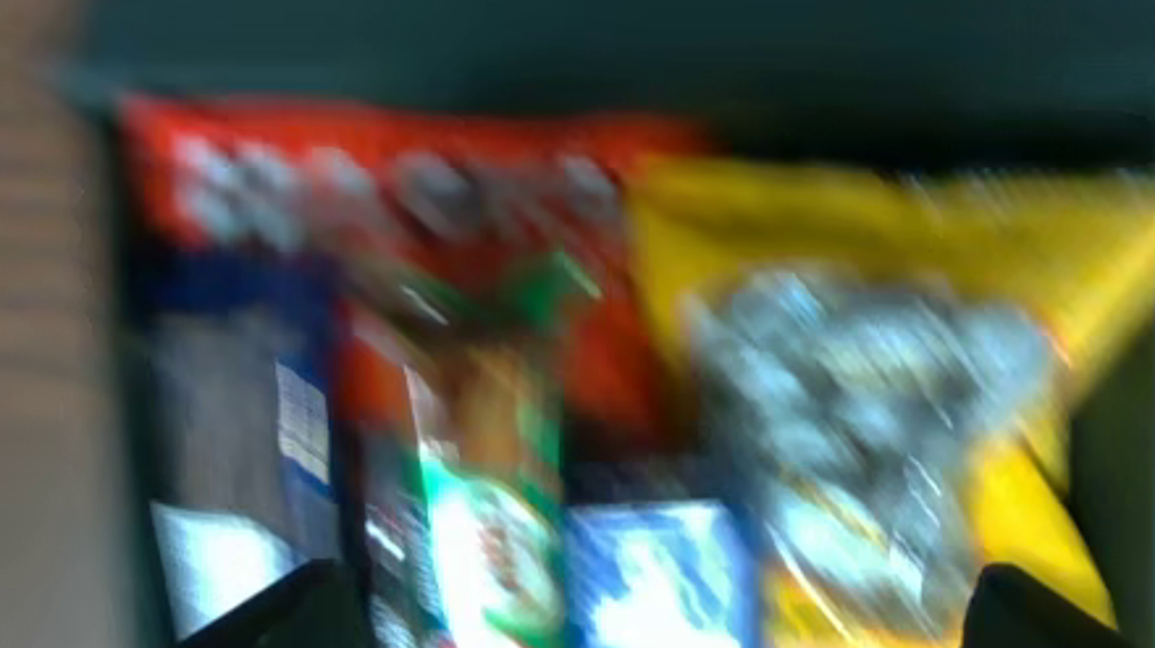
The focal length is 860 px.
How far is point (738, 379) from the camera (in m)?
0.172
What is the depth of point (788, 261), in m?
0.170
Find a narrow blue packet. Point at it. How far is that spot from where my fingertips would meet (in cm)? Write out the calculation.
Where the fingertips would meet: pixel (647, 607), depth ≈ 9.5 cm
Narrow blue packet: pixel (662, 588), depth ≈ 15.2 cm
Ahead = object depth - fingertip depth = 15.2 - 9.5 = 5.7 cm
Right of the fingertips ≈ 0.2 cm
Down from the fingertips ≈ 1.7 cm
Straight-line distance = √(ahead² + right² + down²) = √(5.7² + 0.2² + 1.7²) = 6.0 cm
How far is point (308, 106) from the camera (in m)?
0.147
